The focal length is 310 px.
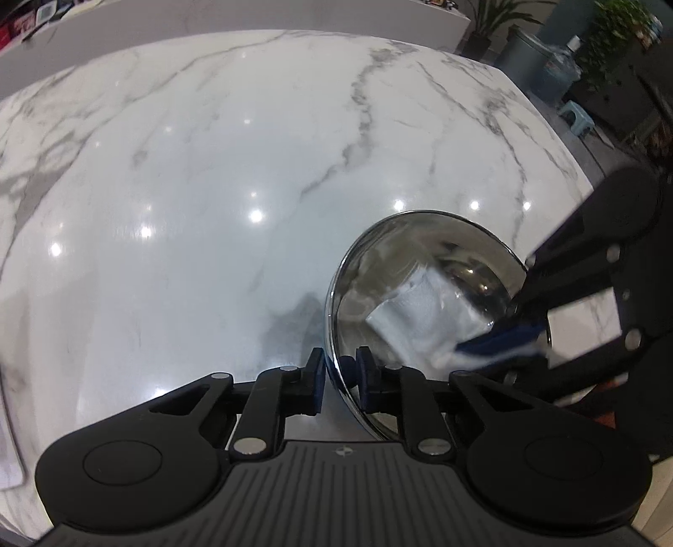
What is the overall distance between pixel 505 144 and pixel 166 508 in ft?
1.439

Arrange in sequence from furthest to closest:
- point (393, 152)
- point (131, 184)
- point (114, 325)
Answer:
point (393, 152) > point (131, 184) > point (114, 325)

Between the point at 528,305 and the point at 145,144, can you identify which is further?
the point at 145,144

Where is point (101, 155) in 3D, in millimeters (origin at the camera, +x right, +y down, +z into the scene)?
(-212, -111, 199)

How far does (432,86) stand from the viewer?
0.351 m

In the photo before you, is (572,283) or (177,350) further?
(177,350)

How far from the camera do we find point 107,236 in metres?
0.176

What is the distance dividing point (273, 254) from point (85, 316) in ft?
0.449

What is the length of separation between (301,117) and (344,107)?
0.167 feet

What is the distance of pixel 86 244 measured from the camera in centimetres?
16.8

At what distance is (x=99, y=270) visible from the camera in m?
0.165

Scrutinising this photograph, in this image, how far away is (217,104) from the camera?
24.9cm

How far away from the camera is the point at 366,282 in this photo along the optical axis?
0.157 meters

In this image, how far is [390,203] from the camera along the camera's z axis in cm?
24.2

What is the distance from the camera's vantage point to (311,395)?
0.097 metres

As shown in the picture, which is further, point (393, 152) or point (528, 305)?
point (393, 152)

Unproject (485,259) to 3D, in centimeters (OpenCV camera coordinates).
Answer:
(8.2, -1.2, 16.8)

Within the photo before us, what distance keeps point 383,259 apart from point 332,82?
0.253 metres

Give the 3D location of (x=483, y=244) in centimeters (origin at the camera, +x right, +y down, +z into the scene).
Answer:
(8.0, -2.1, 16.6)

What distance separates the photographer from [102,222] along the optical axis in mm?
178

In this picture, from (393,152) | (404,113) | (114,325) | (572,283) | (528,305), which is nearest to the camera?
(572,283)

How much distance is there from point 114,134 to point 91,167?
42mm

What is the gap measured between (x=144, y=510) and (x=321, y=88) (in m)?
0.354
